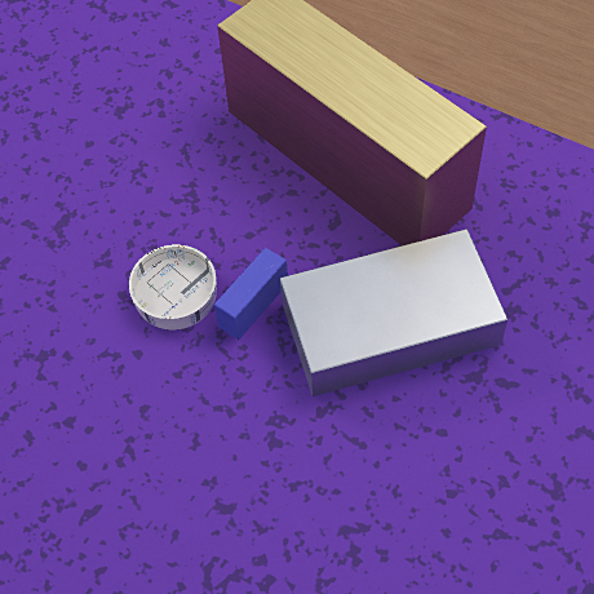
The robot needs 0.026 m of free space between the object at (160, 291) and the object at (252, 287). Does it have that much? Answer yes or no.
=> No.
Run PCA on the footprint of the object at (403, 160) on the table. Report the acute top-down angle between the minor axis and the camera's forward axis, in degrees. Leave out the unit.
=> 45
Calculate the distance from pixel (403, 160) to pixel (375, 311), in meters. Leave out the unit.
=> 0.110
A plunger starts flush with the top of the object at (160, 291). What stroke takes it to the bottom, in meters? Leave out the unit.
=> 0.015
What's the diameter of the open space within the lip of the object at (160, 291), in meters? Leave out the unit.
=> 0.063
